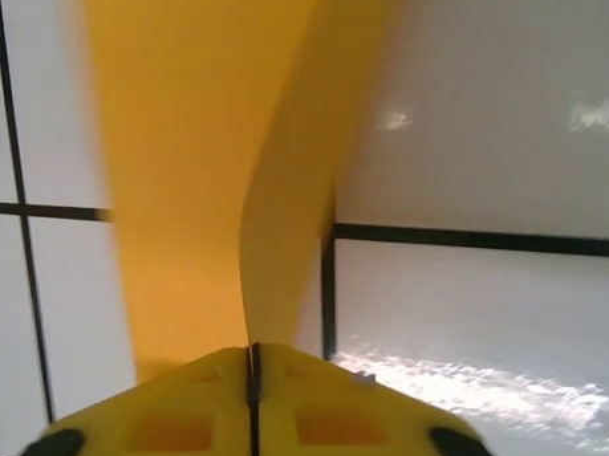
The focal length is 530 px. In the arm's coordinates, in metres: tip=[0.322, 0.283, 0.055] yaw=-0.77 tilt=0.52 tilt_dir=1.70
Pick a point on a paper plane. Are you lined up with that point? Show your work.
Paper plane: pixel (204, 135)
Going straight down, the gripper lands at: (322, 292)
Offset right in the picture ~ -0.021 m
Offset up in the picture ~ 0.041 m
Picture right, in the arm's axes = (cos(yaw), sin(yaw)) = (cos(-0.77), sin(-0.77)) = (0.718, -0.696)
Picture up, in the arm's axes = (-sin(yaw), cos(yaw)) = (0.696, 0.718)
Move = offset right * picture right + offset up * picture up = -0.021 * (0.718, -0.696) + 0.041 * (0.696, 0.718) = (0.013, 0.044) m
Target = tip + move = (0.322, 0.283) + (0.013, 0.044) = (0.335, 0.327) m
Length of the move = sqrt(0.013**2 + 0.044**2) = 0.046 m
Lined up (within 0.02 m)? 0.046 >= 0.02, so no
